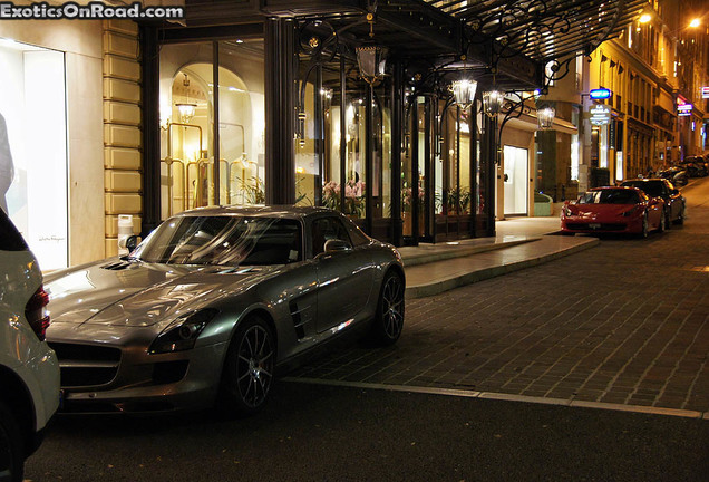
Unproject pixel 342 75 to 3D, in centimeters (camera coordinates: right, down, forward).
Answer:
(-22, -313, 1522)

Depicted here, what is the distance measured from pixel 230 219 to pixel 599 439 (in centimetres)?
360

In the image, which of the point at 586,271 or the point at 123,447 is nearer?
the point at 123,447

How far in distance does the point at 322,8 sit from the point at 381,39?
3351 millimetres

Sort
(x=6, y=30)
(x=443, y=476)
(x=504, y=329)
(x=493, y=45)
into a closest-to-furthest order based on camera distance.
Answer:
(x=443, y=476)
(x=504, y=329)
(x=6, y=30)
(x=493, y=45)

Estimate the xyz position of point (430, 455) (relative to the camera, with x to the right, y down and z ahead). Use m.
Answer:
(0.45, 1.26, 4.74)

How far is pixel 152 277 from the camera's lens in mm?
6098

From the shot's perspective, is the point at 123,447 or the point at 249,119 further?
the point at 249,119

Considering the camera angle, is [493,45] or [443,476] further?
[493,45]

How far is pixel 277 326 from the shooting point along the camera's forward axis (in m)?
5.90

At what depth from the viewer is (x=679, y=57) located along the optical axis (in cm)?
7881

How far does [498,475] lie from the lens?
174 inches

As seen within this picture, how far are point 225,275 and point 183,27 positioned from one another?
30.0ft

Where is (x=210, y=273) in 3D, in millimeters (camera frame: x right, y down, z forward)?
(-1098, 250, 6121)

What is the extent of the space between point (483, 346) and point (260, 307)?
3.16 m

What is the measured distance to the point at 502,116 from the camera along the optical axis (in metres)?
27.7

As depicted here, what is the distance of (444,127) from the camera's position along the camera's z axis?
1914 cm

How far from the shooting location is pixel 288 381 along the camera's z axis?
6.67m

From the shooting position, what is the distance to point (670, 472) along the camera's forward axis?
14.5 ft

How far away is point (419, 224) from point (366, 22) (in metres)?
5.90

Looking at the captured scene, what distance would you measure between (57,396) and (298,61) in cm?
1037

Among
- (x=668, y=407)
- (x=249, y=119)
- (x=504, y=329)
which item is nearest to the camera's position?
(x=668, y=407)

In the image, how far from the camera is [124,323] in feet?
16.9
